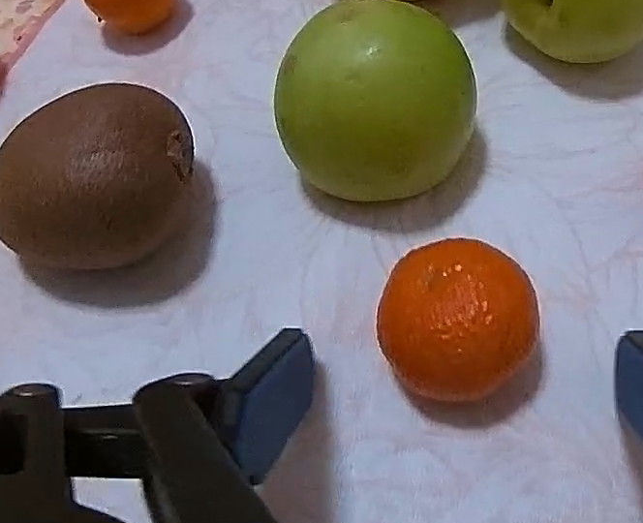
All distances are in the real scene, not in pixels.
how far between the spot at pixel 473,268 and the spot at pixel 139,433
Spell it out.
Eight centimetres
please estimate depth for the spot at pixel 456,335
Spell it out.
Fifteen centimetres
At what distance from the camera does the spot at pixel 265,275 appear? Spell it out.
Nineteen centimetres
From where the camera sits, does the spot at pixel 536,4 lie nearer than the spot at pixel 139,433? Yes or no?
No
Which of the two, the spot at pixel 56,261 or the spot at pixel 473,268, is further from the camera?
The spot at pixel 56,261
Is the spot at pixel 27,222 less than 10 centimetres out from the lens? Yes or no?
No
